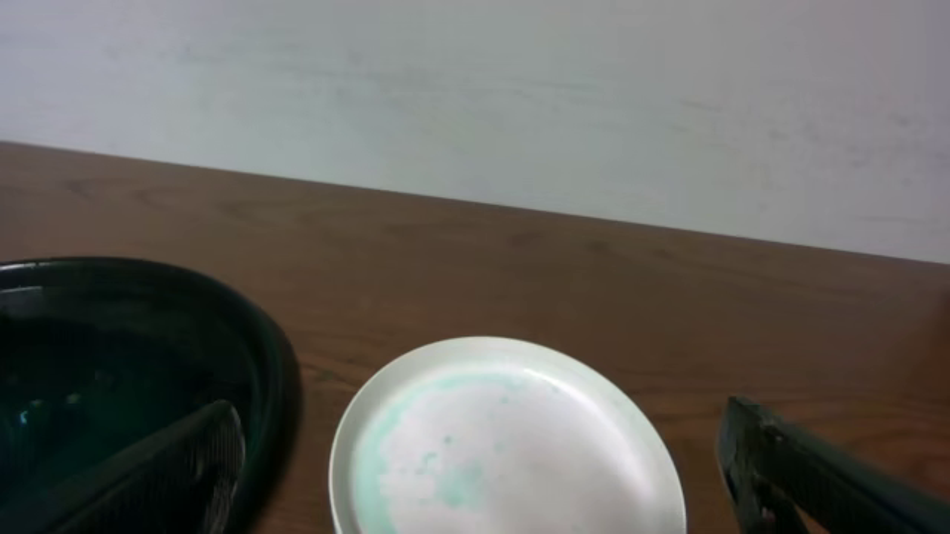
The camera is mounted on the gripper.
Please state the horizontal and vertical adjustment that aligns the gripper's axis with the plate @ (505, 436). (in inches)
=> 0.8 inches to the right, then 5.7 inches down
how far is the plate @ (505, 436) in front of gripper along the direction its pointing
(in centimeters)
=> 14.9 centimeters
